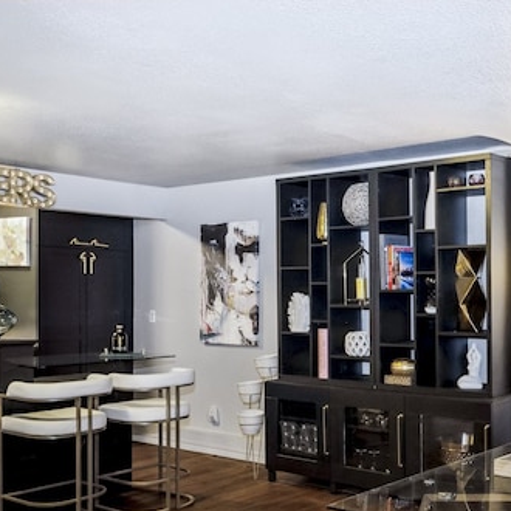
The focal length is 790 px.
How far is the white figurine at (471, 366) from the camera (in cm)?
491.8
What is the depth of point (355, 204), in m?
5.30
